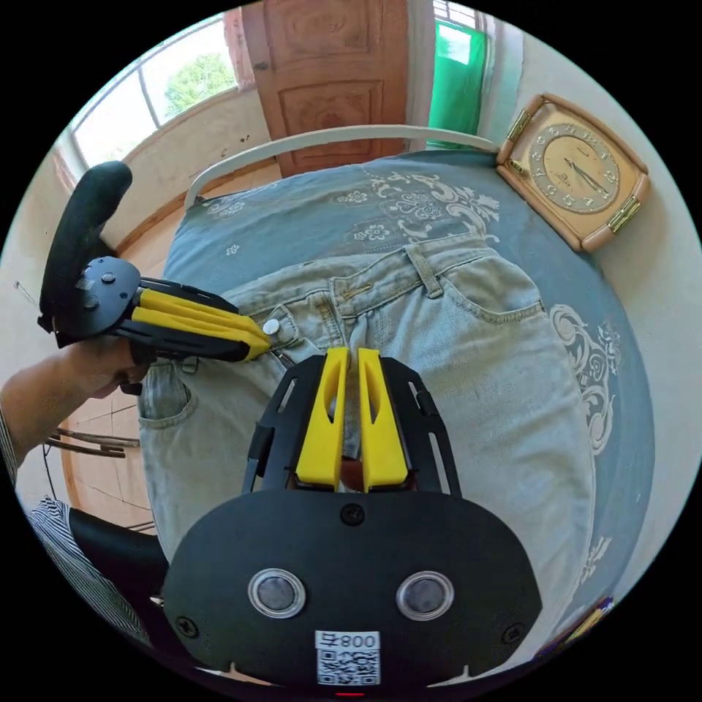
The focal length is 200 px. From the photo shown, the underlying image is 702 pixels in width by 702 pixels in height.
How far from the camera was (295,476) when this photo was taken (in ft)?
0.20

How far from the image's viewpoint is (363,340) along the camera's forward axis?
0.618 ft

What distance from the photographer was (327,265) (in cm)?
22.3

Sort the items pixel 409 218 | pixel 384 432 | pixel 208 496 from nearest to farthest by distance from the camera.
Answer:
pixel 384 432, pixel 208 496, pixel 409 218

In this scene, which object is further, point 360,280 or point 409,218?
point 409,218

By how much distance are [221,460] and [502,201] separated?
2.134 ft

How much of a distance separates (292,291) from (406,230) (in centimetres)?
19.4

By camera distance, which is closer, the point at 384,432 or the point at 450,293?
the point at 384,432

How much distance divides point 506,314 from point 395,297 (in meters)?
0.12

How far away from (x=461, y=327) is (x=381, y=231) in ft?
0.61

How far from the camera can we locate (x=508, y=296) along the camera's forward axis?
18.5 centimetres

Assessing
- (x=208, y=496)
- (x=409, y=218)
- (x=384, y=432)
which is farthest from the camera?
(x=409, y=218)

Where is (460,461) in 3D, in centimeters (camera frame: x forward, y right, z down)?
(16.8, 10.6, 10.1)

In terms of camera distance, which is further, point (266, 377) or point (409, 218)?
point (409, 218)

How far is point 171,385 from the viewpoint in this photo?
0.605 ft

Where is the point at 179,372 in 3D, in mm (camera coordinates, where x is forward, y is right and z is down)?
(181, -194, 17)

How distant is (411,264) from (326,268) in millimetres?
96

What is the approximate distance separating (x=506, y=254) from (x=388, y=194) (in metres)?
0.23

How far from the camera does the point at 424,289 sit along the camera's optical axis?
201 millimetres

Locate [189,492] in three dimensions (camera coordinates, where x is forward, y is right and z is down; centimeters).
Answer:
(14.9, -17.7, 14.6)

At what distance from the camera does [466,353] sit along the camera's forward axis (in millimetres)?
180

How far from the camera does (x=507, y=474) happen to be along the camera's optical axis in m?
0.16

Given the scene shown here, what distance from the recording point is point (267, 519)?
4.2 centimetres
